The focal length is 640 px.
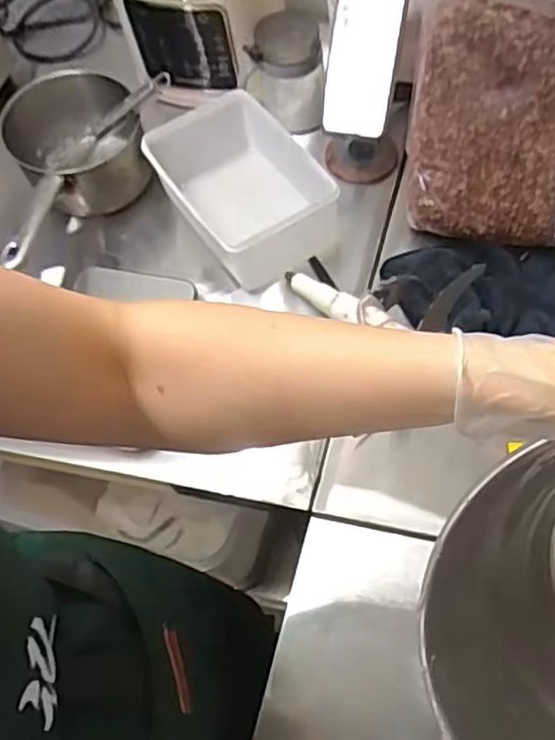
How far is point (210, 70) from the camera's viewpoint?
0.913m

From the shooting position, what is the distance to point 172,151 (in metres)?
0.862

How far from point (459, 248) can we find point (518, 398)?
511 mm

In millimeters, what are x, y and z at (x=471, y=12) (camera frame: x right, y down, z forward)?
(197, -329, 660)

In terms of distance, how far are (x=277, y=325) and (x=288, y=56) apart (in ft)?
2.062

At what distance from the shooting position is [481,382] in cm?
28.8

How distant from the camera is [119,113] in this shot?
0.853 metres

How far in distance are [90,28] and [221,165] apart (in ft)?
1.188

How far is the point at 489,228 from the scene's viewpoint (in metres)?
0.734

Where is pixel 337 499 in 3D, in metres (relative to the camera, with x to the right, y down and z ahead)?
(0.067, 0.139, 0.635)

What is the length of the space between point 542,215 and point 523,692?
0.502m

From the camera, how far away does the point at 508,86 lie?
0.676 m

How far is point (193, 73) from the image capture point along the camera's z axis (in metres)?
0.924

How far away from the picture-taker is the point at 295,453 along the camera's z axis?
0.653m

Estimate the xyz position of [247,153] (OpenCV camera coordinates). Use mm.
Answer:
(-21, -251, 873)

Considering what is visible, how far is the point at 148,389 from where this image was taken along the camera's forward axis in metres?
0.336
